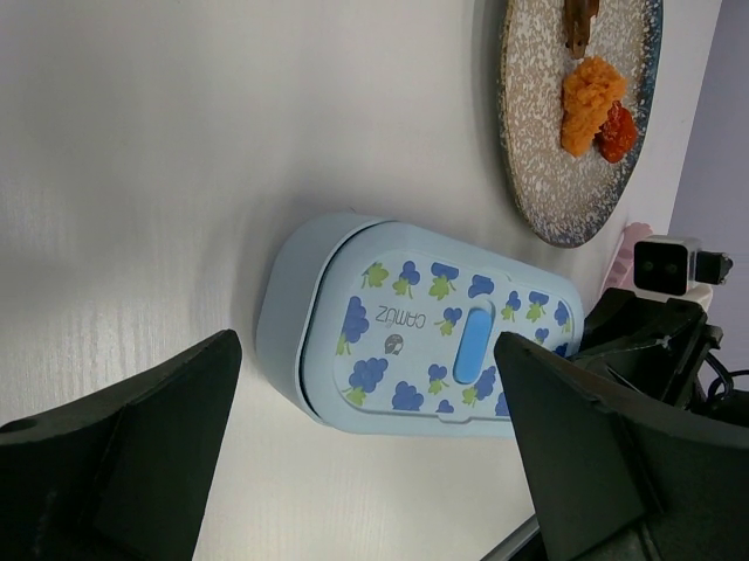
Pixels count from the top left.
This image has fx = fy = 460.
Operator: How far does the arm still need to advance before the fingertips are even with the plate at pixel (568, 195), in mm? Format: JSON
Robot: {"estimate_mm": 236}
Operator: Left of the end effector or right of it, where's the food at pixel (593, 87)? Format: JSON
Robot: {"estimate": "right"}
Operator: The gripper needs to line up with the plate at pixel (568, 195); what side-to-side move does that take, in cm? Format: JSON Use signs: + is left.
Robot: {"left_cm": -16.8}
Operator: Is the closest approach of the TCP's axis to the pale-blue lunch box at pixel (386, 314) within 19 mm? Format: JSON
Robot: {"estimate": false}
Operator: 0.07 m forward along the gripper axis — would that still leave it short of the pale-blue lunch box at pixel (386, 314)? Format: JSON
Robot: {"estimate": false}
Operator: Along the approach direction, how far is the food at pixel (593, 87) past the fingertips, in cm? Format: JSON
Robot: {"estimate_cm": 24.3}
